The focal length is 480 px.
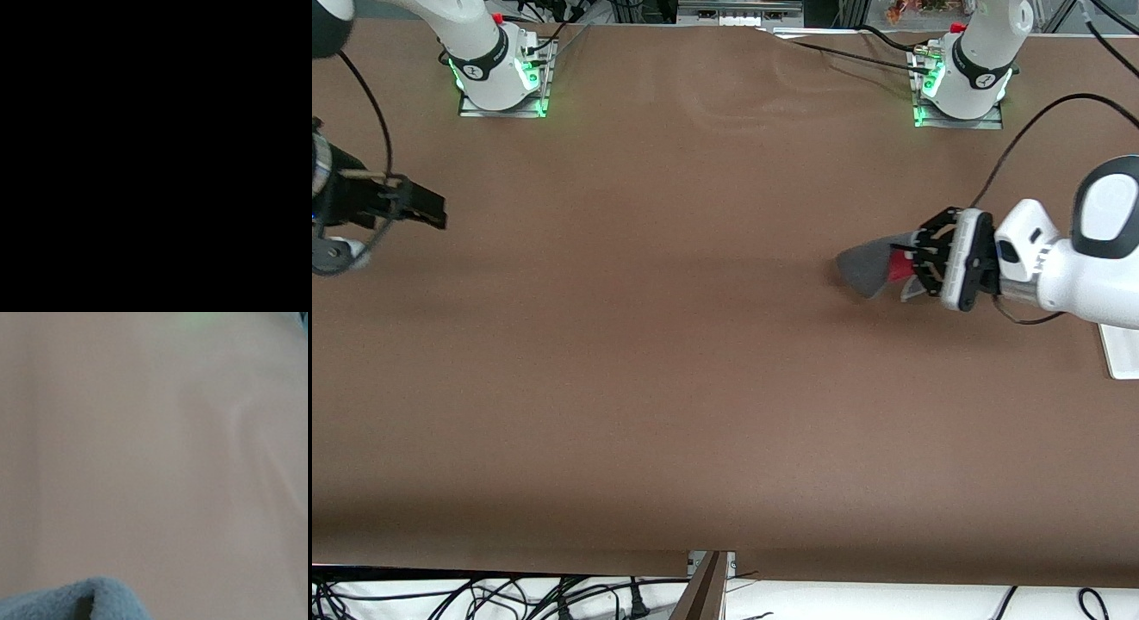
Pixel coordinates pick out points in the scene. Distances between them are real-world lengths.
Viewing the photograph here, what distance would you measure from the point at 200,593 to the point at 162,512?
0.102 metres

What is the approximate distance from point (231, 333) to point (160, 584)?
508mm

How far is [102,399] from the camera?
0.603 meters

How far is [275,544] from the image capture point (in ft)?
2.156

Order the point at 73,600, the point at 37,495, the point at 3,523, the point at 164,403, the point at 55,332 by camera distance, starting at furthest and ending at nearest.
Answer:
the point at 164,403
the point at 55,332
the point at 37,495
the point at 3,523
the point at 73,600

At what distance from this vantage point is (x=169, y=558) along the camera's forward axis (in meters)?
0.546

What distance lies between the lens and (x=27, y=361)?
0.561 metres

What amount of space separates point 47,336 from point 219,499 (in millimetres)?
309

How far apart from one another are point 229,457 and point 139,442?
0.152 meters

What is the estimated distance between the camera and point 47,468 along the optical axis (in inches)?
20.09

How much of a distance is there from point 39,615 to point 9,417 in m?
0.379

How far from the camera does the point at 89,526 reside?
1.662 ft

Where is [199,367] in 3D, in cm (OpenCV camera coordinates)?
(7.0, -15.6, 75.0)

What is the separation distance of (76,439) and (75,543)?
0.126m

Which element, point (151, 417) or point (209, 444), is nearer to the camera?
point (151, 417)

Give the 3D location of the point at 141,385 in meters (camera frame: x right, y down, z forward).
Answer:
(-0.019, -0.111, 0.655)

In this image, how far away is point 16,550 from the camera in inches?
17.73

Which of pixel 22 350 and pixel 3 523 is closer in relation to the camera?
pixel 3 523

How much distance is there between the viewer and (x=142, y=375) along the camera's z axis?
2.180 feet

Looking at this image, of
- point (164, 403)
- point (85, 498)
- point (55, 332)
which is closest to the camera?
point (85, 498)

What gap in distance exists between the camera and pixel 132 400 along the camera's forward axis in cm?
63.2

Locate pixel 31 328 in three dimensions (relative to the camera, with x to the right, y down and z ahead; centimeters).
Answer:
(-15.5, -17.4, 58.9)

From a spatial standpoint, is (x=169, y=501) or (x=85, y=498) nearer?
(x=85, y=498)
